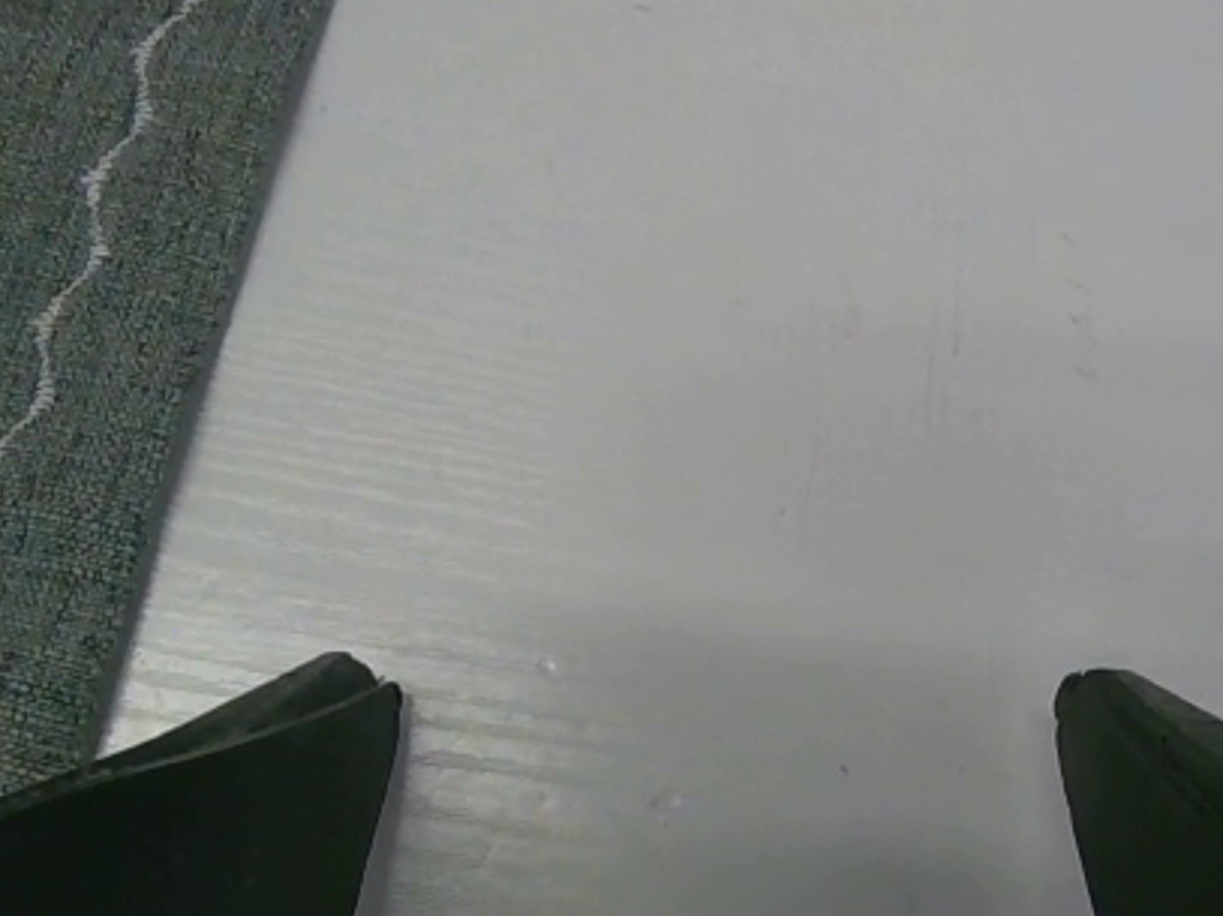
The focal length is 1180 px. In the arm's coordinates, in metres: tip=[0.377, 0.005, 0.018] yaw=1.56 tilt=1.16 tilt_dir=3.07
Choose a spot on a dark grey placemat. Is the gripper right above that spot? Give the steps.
Dark grey placemat: at (43, 91)
Going straight down, the gripper lands at: (712, 705)
Error right in the image ~ -0.098 m
Error up in the image ~ 0.086 m
Image right, in the arm's axes = (cos(yaw), sin(yaw)) = (cos(1.56), sin(1.56)) = (0.011, 1.000)
Image up, in the arm's axes = (-sin(yaw), cos(yaw)) = (-1.000, 0.011)
Move = error right * image right + error up * image up = -0.098 * (0.011, 1.000) + 0.086 * (-1.000, 0.011) = (-0.087, -0.097) m
New position = tip + move = (0.377, 0.005) + (-0.087, -0.097) = (0.290, -0.092) m
Distance to move = sqrt((-0.087)**2 + (-0.097)**2) = 0.130 m
Lined up (within 0.02 m)? 0.130 >= 0.02, so no
